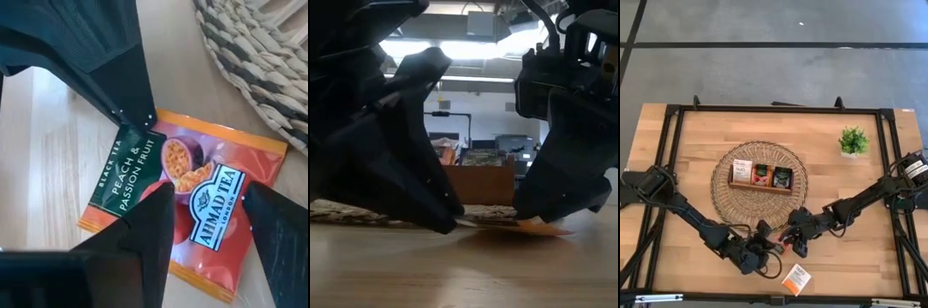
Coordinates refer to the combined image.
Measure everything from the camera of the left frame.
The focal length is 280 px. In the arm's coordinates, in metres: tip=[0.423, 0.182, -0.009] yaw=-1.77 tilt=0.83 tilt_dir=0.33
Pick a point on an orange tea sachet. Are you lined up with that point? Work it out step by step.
Orange tea sachet: pixel (189, 205)
Spot straight below the gripper: (222, 203)
Offset right in the picture: about -0.014 m
Offset up in the picture: about 0.000 m
Picture right, in the arm's axes = (cos(yaw), sin(yaw)) = (cos(-1.77), sin(-1.77)) = (-0.198, -0.980)
Picture up, in the arm's axes = (-sin(yaw), cos(yaw)) = (0.980, -0.198)
Move = offset right * picture right + offset up * picture up = -0.014 * (-0.198, -0.980) + 0.000 * (0.980, -0.198) = (0.003, 0.014) m
New position = tip + move = (0.423, 0.182) + (0.003, 0.014) = (0.426, 0.196) m
Length of the move = sqrt(0.003^2 + 0.014^2) = 0.014 m
Lined up (within 0.02 m)? 0.014 < 0.02, so yes
